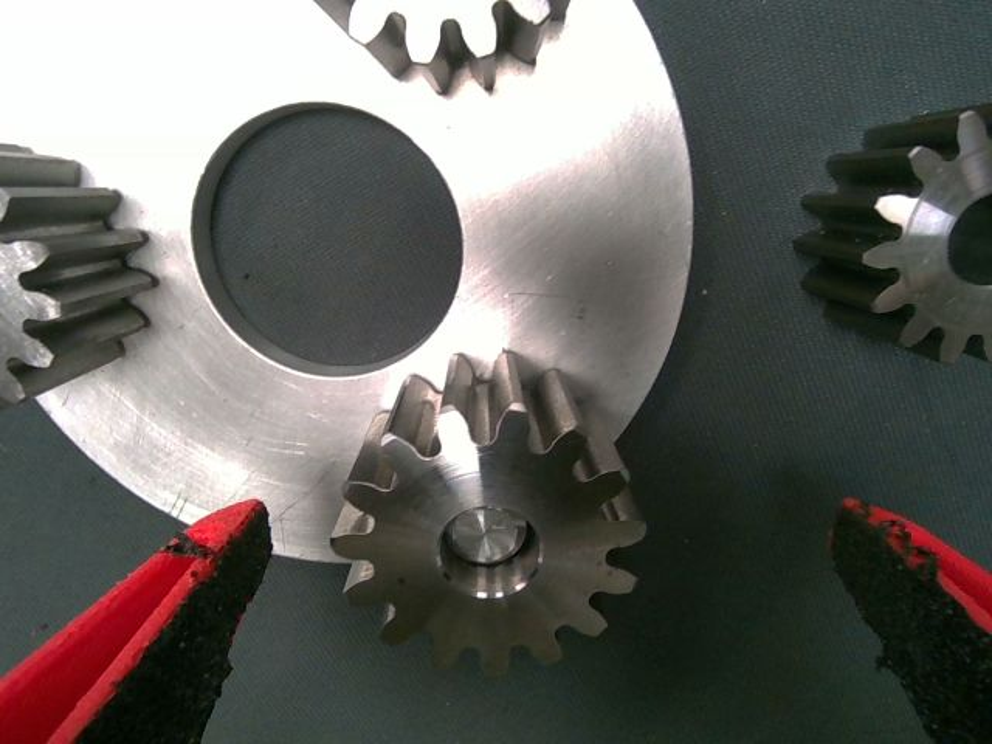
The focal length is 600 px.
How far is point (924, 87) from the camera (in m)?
0.114
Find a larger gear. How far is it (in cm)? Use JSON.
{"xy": [487, 510], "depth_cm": 9.7}
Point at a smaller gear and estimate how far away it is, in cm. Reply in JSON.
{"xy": [67, 282], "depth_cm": 9.0}
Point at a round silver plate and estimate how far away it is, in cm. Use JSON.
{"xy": [563, 166], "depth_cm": 10.8}
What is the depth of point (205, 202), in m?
0.109
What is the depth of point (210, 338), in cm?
11.3
